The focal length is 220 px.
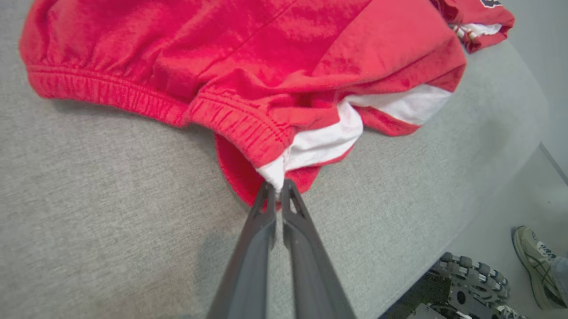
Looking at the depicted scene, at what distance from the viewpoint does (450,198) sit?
216 millimetres

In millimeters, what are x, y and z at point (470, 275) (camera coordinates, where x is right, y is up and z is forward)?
(339, -196, 379)

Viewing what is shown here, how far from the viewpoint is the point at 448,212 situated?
21.2 centimetres

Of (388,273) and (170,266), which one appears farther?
(388,273)

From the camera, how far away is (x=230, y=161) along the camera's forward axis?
142 millimetres

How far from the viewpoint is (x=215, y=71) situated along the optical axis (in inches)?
5.11

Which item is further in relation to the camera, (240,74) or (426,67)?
(426,67)

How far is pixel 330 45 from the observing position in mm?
140

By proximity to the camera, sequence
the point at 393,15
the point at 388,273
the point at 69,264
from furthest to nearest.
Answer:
the point at 388,273
the point at 393,15
the point at 69,264

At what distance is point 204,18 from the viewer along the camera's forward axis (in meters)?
0.123

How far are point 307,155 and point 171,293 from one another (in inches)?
4.54

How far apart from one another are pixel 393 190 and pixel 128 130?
20.9cm

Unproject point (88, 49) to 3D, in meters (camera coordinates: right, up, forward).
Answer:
(-0.109, 0.066, 0.117)

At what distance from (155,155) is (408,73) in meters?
0.181

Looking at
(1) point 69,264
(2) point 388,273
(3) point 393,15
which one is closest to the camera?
(1) point 69,264

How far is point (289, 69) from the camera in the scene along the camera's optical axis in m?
0.147

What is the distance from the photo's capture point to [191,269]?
0.423 feet

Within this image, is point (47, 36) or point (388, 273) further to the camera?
point (388, 273)

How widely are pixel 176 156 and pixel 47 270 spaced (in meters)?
0.089

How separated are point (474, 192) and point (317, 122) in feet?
0.720

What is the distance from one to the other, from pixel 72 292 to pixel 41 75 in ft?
0.388

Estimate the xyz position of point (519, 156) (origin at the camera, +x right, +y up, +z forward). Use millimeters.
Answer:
(328, 16, 287)

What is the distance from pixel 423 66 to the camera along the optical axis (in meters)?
0.151
